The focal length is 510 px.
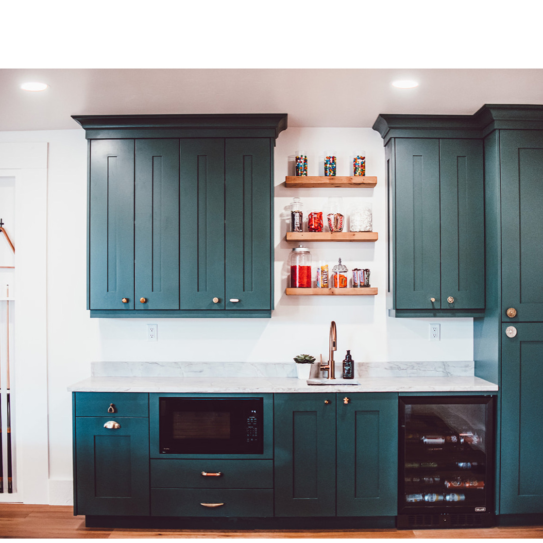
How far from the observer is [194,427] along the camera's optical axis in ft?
9.67

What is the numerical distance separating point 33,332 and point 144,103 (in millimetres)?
1701

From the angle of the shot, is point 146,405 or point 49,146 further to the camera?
point 49,146

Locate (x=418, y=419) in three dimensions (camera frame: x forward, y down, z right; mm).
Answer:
(2997, 876, 870)

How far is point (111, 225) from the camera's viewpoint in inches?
126

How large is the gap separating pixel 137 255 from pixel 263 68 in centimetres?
135

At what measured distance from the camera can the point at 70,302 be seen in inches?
137

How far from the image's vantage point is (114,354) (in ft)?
11.3

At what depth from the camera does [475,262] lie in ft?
10.6

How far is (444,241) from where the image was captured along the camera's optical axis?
3.23 metres

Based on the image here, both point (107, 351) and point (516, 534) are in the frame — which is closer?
point (516, 534)

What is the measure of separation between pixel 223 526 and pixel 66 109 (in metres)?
2.67

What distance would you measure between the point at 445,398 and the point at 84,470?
216 centimetres

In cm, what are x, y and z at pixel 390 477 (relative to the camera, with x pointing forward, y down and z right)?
(293, 120, 69)

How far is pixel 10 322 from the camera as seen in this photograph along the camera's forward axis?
3567mm

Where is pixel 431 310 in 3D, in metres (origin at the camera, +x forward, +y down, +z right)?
(3.23, 0.25, 1.00)

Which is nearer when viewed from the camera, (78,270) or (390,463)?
(390,463)

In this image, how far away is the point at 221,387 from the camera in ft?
9.66

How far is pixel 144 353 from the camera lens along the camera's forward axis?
3443 mm

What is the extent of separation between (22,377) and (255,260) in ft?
5.91

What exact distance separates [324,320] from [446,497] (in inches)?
51.5
